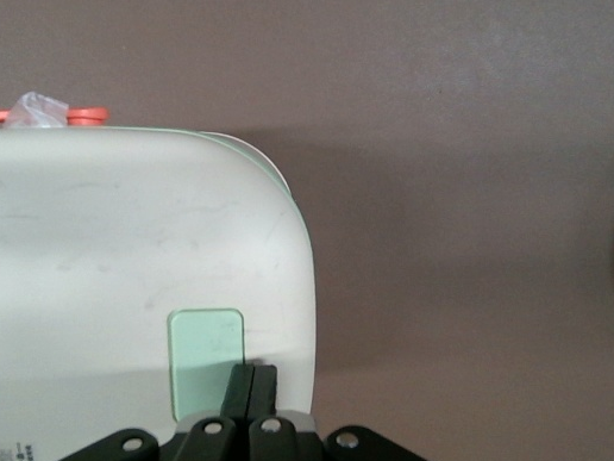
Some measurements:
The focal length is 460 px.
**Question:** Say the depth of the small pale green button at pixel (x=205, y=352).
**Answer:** 0.155 m or so.

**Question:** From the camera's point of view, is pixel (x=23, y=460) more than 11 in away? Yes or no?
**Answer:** no

